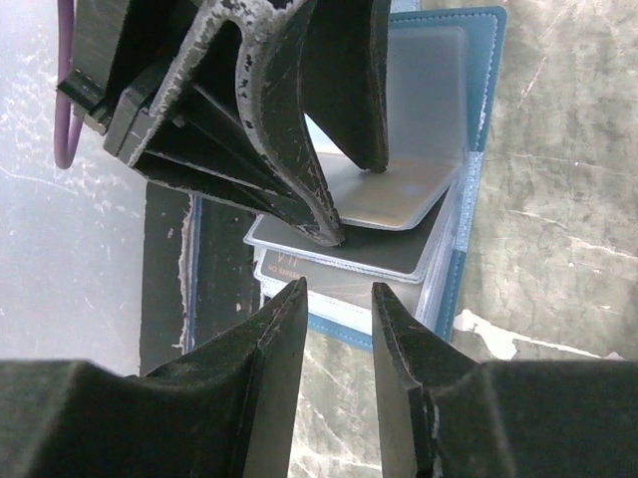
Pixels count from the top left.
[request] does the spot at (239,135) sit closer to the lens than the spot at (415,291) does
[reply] Yes
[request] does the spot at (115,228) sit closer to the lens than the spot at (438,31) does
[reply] No
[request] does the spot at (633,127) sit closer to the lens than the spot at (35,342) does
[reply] Yes
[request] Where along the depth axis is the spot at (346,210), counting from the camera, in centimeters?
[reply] The depth is 16.8 cm.
